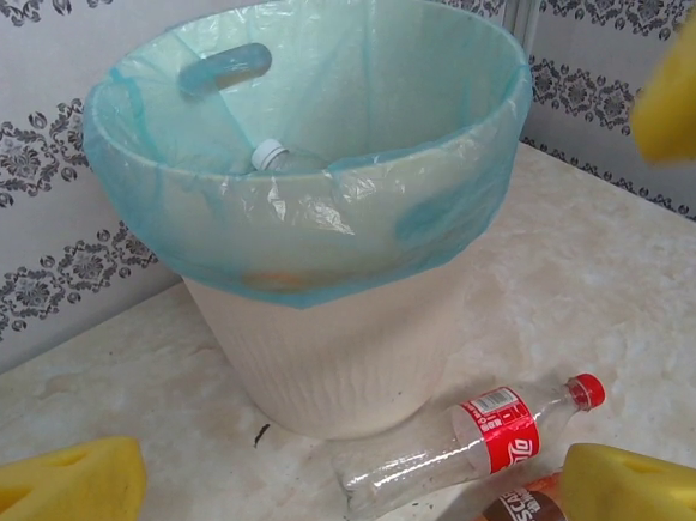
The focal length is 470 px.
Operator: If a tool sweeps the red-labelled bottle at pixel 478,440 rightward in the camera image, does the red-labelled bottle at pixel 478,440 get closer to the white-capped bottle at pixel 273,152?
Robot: no
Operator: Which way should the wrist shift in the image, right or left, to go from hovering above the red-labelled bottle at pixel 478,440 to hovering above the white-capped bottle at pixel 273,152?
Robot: left
